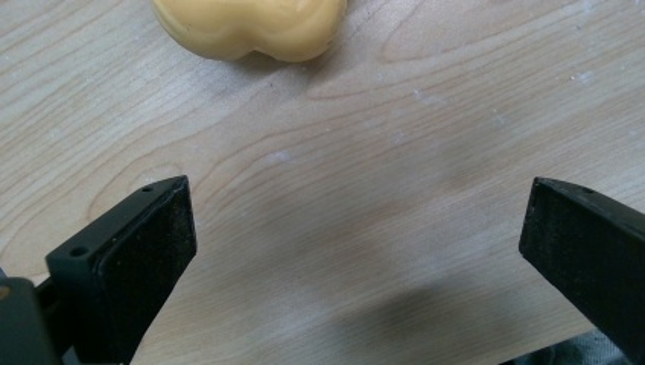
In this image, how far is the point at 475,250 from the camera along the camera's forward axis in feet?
0.402

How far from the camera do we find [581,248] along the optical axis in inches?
2.80

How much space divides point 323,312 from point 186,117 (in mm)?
91

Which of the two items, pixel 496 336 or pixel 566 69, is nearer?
pixel 566 69

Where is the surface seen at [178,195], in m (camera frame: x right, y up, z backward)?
(-0.036, -0.003, -0.082)

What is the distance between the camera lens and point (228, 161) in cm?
12.2

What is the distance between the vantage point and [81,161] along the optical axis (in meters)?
0.125

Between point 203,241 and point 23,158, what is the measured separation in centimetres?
7.6

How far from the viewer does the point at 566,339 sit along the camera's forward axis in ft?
0.432

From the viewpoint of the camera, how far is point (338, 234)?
0.125m

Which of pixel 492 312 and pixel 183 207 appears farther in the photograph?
pixel 492 312

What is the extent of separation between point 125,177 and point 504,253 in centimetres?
14.6

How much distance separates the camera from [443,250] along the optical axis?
0.123 metres

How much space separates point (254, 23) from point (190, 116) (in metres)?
0.051

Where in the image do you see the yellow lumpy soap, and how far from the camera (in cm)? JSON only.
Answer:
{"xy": [251, 26], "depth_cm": 8.3}

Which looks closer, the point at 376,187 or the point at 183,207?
the point at 183,207

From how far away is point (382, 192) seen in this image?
0.120 m

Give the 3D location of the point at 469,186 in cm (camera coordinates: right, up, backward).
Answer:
(5.2, -0.1, -11.8)
